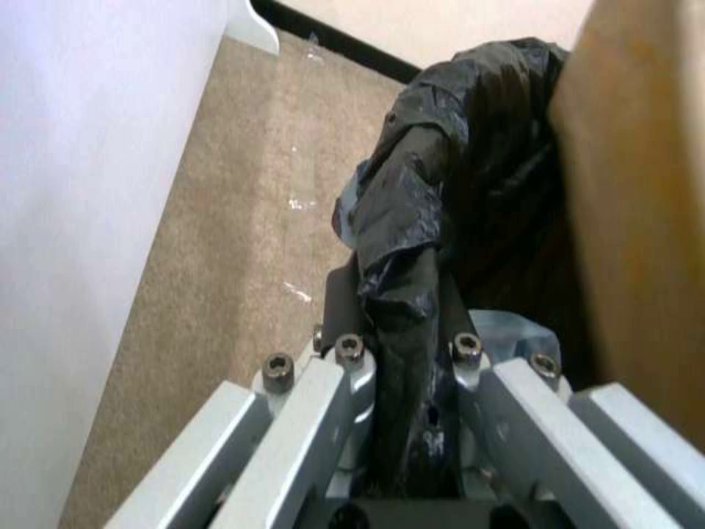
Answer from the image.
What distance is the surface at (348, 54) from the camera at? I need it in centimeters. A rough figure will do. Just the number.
101

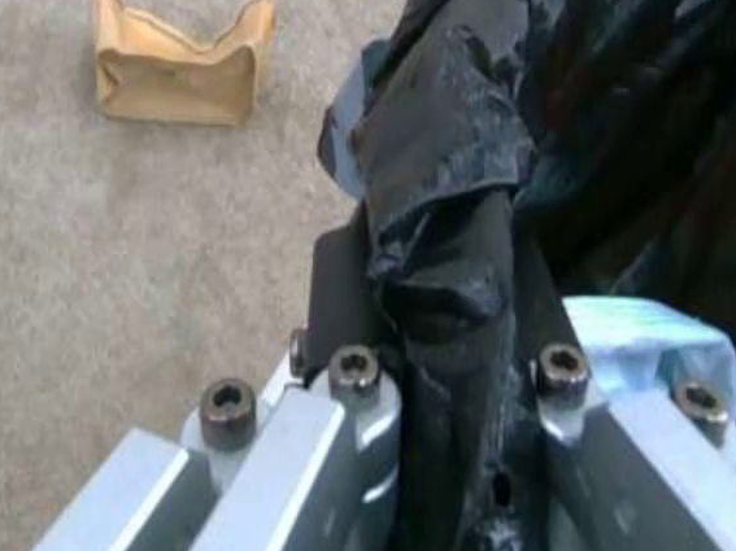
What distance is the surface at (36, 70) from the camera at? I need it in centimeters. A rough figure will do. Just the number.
54

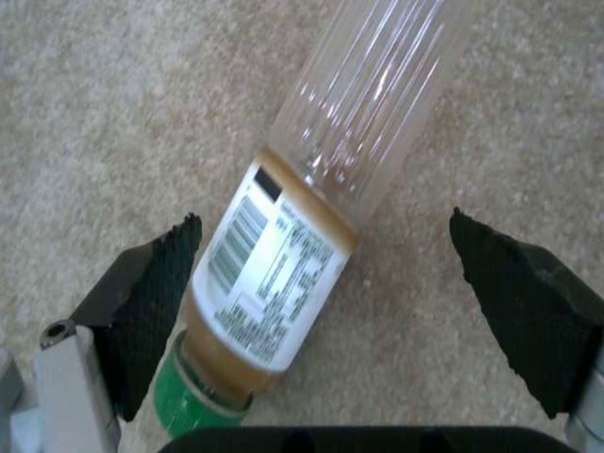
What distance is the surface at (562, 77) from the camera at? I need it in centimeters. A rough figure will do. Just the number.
13

